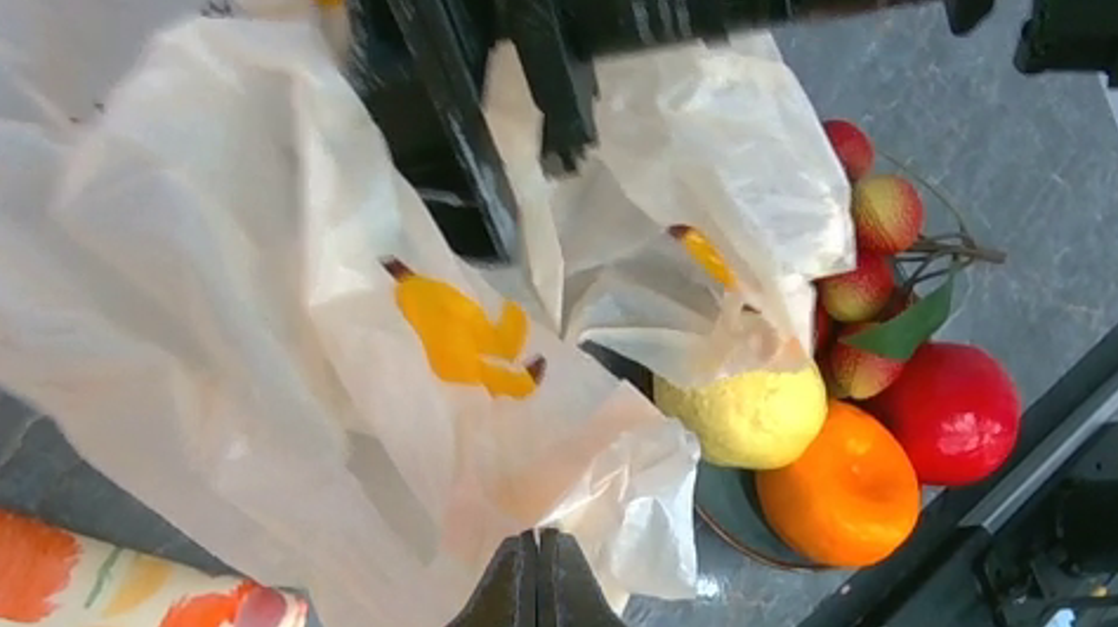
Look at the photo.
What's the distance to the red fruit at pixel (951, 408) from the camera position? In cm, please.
47 cm.
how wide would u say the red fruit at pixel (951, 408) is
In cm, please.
7 cm.
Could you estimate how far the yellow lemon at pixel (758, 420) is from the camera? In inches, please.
16 in.
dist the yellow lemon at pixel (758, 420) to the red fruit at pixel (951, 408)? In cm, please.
13 cm.
